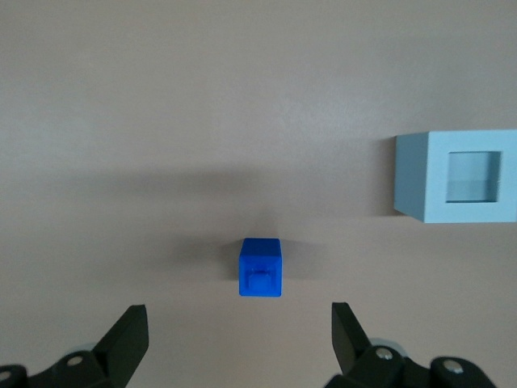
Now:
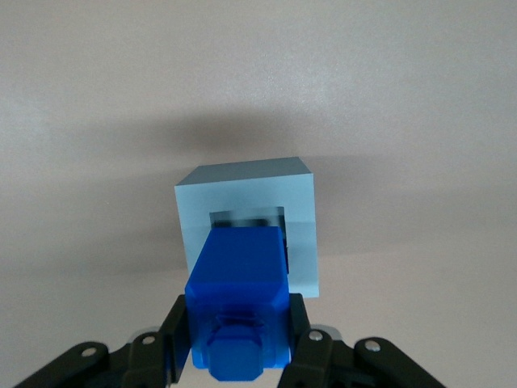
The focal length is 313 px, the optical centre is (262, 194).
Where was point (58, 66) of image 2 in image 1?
[312, 55]
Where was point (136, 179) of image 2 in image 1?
[351, 141]
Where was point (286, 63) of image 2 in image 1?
[474, 66]
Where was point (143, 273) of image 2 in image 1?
[339, 218]
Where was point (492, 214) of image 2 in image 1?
out of view
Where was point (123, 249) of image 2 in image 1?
[329, 196]
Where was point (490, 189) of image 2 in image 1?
out of view
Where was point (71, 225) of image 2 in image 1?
[292, 174]
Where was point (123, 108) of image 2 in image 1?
[352, 88]
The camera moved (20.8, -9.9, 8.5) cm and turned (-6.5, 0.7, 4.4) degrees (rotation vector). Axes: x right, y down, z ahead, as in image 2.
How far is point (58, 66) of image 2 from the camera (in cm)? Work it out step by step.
Same point in image 1: (312, 55)
Lens distortion: small
With the camera's turn undone = (312, 55) rotated by (6.5, -0.7, -4.4) degrees = (298, 7)
Disparity in x = 298 - 58 = 240 px
Pixels from centre = 298 - 262 = 36 px
Depth = (focal length · move right - pixels from centre · move ahead) / disparity = (313 · 20.8 - 36 · 8.5) / 240 = (6510.4 - 306) / 240 = 6204.4 / 240 = 25.9 cm
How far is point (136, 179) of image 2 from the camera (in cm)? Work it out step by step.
Same point in image 1: (351, 141)
Lens distortion: small
With the camera's turn undone = (351, 141) rotated by (6.5, -0.7, -4.4) degrees = (343, 97)
Disparity in x = 343 - 136 = 207 px
Pixels from centre = 343 - 262 = 81 px
Depth = (focal length · move right - pixels from centre · move ahead) / disparity = (313 · 20.8 - 81 · 8.5) / 207 = (6510.4 - 688.5) / 207 = 5821.9 / 207 = 28.1 cm
